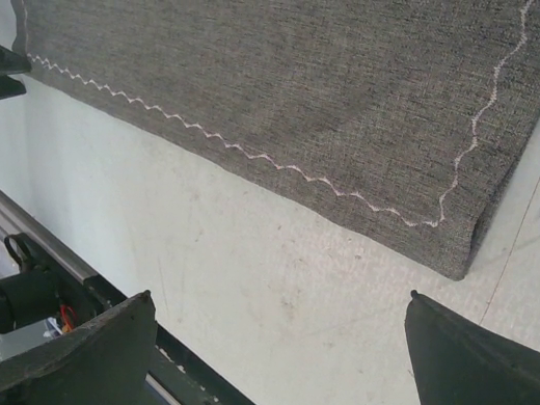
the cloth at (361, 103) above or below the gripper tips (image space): above
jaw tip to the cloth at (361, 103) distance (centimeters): 13
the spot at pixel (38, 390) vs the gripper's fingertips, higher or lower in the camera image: lower
